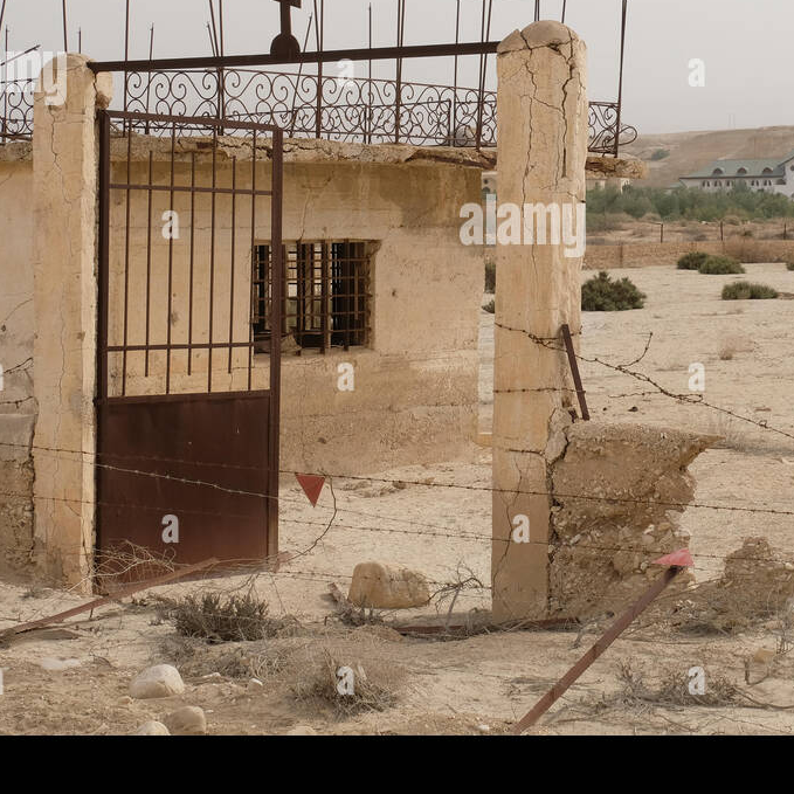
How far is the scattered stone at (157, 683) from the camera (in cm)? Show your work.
Opposite edges: (129, 690), (184, 683)
True size: about 27.0 cm
Size in pixels = sqrt((184 - 129)^2 + (690 - 683)^2) = 55 px
Focal length: about 1300 px
Distance = focal length * true size / size in pixels = 1300 * 27.0 / 55 = 638.2 cm
